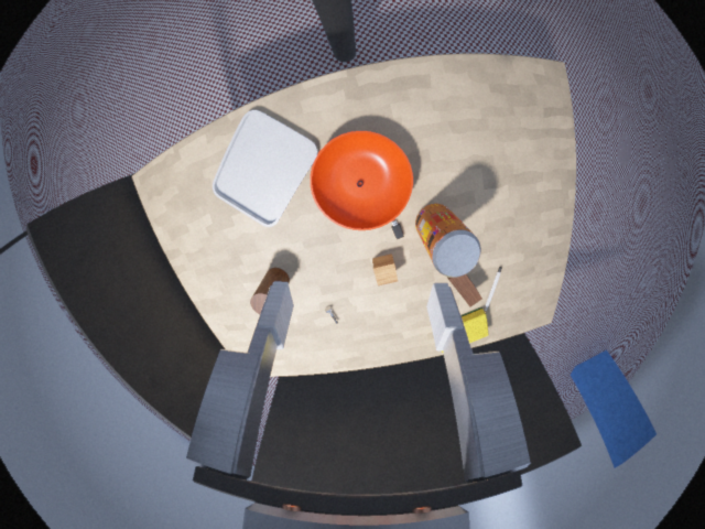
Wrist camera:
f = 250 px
### Along the viewing direction, how far away is the tray at pixel [263, 168]? Give it in cm. Round it. Use a full sentence.
From the viewpoint of this photo, the tray at pixel [263, 168] is 35 cm away.

### how far away is the tray at pixel [263, 168] from the spot at [367, 237]
Give it in cm. Round it. Use a full sentence.
The segment joining the spot at [367, 237] and the tray at pixel [263, 168] has a length of 20 cm.

### How far back from the lens is the cylinder at pixel [264, 285]? Give it in cm. Round it. Use a full sentence.
Along the camera's viewing axis, the cylinder at pixel [264, 285] is 39 cm out.

### Check whether the bowl at pixel [368, 168] lies at a greater depth than the can at pixel [447, 240]. Yes or no?
yes

### Work out which of the block at pixel [384, 270] and the bolt at pixel [329, 311] is closer to the camera. Use a full sentence.
Of the block at pixel [384, 270] and the bolt at pixel [329, 311], the lower depth value goes to the block.

### What is the depth value of the plug at pixel [397, 230]? Give it in cm. Round it. Use a full sentence.
From the viewpoint of this photo, the plug at pixel [397, 230] is 40 cm away.

